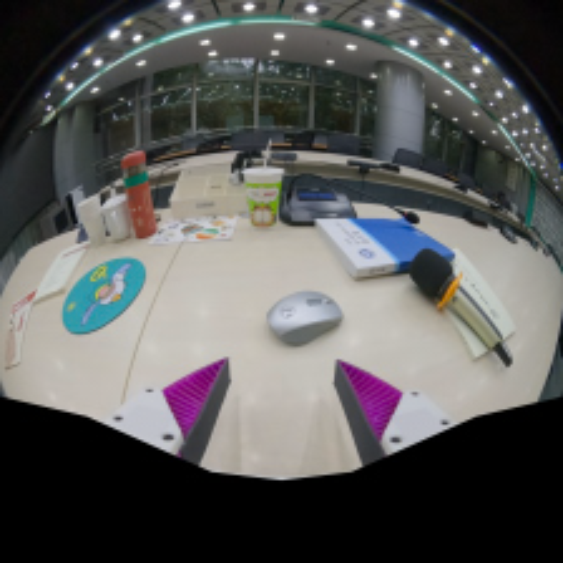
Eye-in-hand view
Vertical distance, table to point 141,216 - 5.8 cm
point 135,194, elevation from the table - 11.8 cm
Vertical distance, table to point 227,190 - 6.1 cm
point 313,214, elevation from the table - 2.4 cm
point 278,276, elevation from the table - 0.0 cm
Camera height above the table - 22.3 cm
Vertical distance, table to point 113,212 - 9.1 cm
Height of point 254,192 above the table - 9.2 cm
